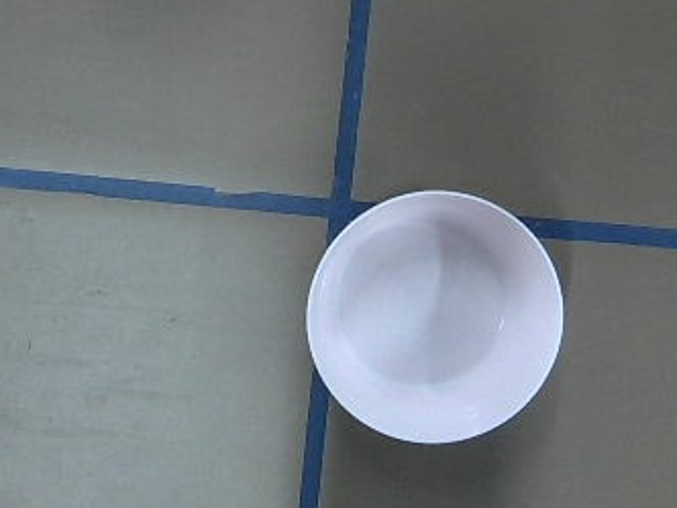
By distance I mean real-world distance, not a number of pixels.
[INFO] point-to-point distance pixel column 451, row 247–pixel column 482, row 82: 8 cm
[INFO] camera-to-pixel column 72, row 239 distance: 47 cm
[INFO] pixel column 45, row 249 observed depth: 47 cm
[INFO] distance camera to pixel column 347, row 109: 47 cm
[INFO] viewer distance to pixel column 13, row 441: 49 cm
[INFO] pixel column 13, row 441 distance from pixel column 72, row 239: 11 cm
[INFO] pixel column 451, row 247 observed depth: 48 cm
